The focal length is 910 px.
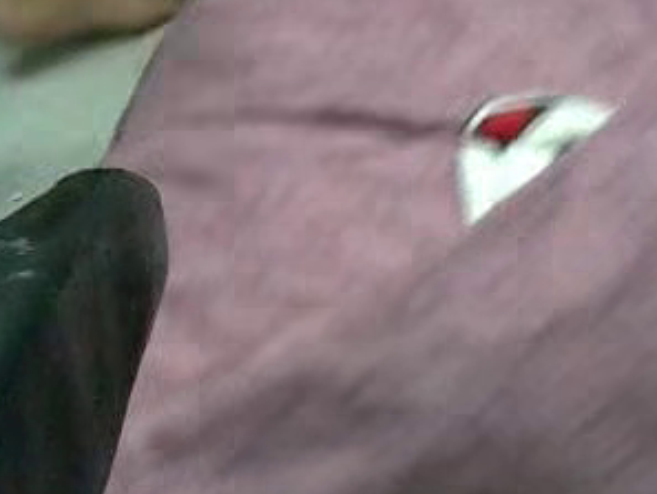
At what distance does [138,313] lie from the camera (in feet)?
0.321

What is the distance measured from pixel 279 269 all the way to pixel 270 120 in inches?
2.69

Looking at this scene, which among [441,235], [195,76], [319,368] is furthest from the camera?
[195,76]

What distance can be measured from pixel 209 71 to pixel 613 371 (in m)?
0.209

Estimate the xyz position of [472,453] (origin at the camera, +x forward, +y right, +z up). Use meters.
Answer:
(0.177, 0.028, -0.040)

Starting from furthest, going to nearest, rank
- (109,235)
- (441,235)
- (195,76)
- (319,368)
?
1. (195,76)
2. (441,235)
3. (319,368)
4. (109,235)

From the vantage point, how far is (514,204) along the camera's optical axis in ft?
0.606

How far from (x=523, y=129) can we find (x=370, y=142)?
50 mm

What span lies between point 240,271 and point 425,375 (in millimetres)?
96

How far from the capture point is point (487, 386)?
0.174m

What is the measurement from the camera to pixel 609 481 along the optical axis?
18.1 cm

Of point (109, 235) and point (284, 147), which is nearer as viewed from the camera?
point (109, 235)

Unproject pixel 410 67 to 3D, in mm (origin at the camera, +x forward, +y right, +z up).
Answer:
(313, 29, 64)

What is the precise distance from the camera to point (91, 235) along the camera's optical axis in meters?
0.082

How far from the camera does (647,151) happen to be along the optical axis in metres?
0.186

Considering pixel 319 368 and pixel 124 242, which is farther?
pixel 319 368

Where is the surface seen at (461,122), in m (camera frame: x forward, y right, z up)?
(0.289, 0.043, 0.041)

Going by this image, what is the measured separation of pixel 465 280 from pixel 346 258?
8.4cm

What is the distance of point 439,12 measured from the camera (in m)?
0.336

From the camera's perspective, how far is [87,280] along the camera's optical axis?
8.0cm

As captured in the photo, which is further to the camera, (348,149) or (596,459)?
(348,149)

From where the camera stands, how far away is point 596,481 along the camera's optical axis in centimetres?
18.1

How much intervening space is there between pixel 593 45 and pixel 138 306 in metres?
0.257
